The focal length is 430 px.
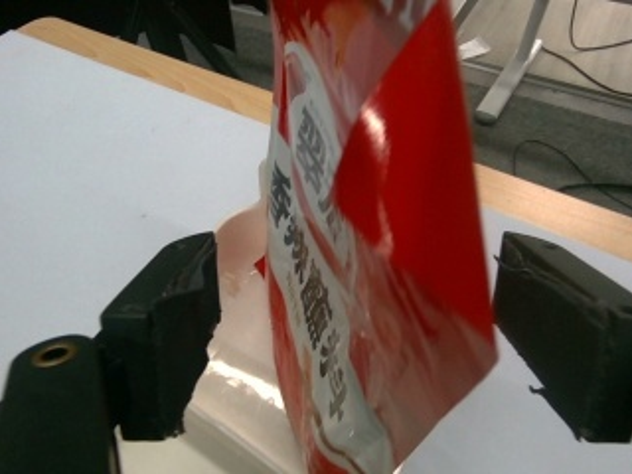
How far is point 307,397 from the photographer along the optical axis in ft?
0.552

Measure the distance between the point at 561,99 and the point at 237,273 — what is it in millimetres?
1354

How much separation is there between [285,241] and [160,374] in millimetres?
121

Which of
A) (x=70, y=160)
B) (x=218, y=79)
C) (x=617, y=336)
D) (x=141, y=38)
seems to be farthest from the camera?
(x=141, y=38)

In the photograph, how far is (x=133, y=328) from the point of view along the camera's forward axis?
0.067 m

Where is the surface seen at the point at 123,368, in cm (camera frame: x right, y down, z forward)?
(-3.1, 2.1, 6.9)

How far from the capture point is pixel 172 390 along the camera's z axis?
0.074 m

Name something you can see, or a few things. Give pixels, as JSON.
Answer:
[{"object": "bag", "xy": [374, 245]}]

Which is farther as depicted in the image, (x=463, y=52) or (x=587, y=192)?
(x=463, y=52)

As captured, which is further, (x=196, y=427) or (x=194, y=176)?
(x=194, y=176)

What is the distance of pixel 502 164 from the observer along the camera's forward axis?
1.143 meters

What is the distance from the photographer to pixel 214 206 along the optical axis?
0.331 metres

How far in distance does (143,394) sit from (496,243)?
0.915 ft

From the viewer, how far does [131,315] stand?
0.220ft

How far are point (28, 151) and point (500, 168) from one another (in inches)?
42.15

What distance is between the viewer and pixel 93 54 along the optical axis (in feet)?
1.629

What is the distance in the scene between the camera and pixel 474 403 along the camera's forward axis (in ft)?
0.787

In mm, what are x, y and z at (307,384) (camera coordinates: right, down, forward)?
(-3, 58, 168)
